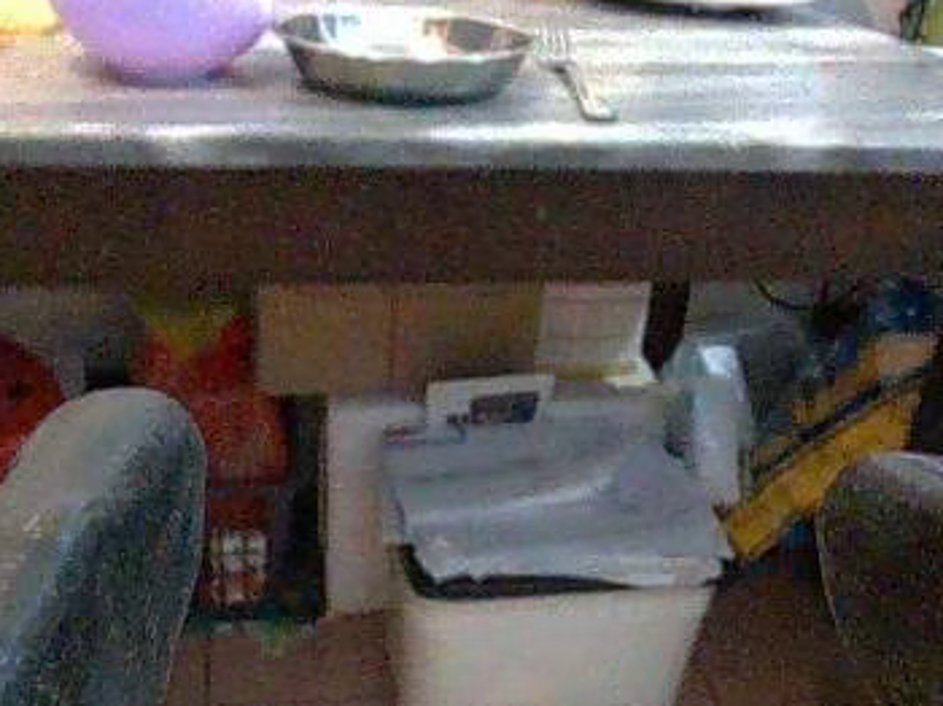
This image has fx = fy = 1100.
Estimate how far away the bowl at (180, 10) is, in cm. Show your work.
True span ≈ 11.8 cm
Endpoints: (57, 10), (273, 10)
Span in the image = 273 - 57 = 216 px
Depth = focal length × true span / span in the image = 1100 × 11.8 / 216 = 60.1 cm
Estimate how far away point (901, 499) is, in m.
0.094
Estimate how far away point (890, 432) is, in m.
1.105
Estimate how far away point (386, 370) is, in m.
1.159
